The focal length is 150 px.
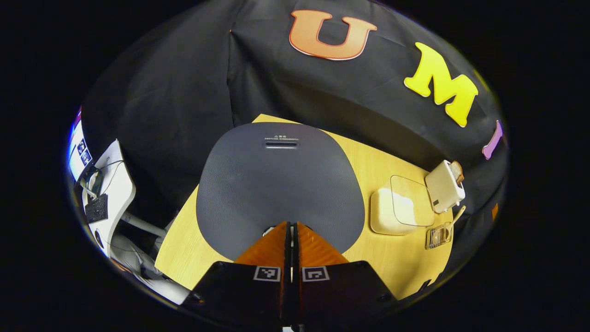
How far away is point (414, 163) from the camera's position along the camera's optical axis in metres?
0.53

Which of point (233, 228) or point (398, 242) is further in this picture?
point (398, 242)

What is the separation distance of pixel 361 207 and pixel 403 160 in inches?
23.11

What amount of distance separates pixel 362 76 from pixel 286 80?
10.85 inches

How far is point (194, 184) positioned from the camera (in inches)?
31.91

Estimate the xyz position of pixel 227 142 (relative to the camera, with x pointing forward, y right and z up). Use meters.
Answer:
(0.175, -0.087, 0.037)

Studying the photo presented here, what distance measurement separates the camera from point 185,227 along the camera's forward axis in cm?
24.9

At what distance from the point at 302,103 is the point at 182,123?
55.1 cm

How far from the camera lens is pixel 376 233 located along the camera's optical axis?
0.32 meters

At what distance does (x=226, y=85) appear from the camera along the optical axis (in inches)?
20.37

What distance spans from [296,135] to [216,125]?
619 millimetres

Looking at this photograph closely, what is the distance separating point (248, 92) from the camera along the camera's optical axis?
54.9 cm

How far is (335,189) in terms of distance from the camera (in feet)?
0.54

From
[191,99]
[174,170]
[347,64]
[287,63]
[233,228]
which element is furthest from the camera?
[174,170]

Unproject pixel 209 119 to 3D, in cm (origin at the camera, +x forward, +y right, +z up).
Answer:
(58.7, -40.8, 26.4)

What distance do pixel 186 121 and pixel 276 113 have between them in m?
0.43

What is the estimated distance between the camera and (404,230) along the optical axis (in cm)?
26.6

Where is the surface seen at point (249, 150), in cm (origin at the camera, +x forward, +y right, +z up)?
(17.4, -5.5, 2.4)

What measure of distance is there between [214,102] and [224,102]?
4.9cm

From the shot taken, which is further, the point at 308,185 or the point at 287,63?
the point at 287,63

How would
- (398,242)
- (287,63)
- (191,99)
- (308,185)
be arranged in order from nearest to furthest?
(308,185)
(398,242)
(287,63)
(191,99)

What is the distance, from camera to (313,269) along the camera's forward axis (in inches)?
2.38

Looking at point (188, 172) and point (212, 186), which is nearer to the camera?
point (212, 186)
